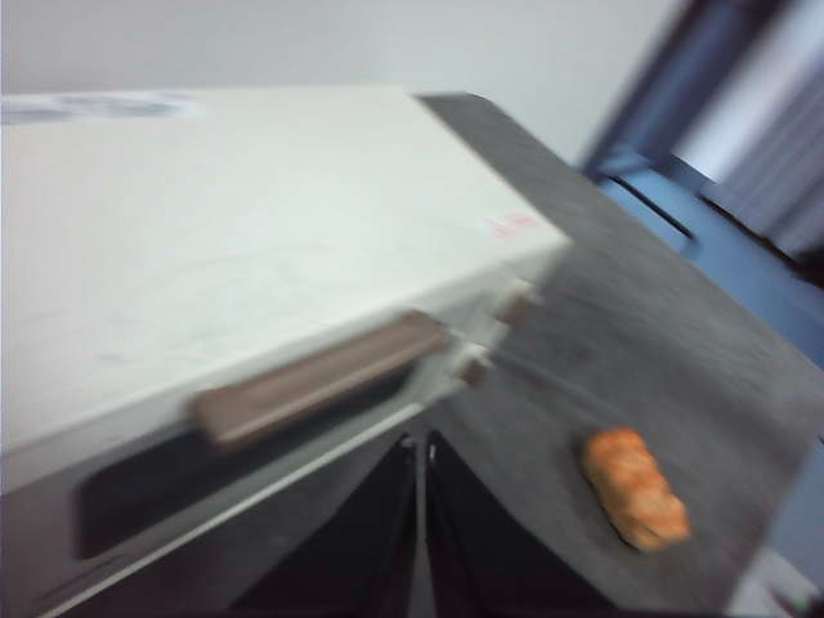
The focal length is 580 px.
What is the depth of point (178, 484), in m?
0.297
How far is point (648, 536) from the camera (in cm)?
48.5
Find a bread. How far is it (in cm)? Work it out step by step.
Position in the image: (635, 486)
Edges: (602, 509), (661, 472)
Apparent span = √((661 − 602)² + (509 − 472)²) = 70 px
Actual span ≈ 6.0 cm
Depth = focal length × actual span / apparent span = 580 × 6.0 / 70 = 49.7 cm
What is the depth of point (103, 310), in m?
0.240
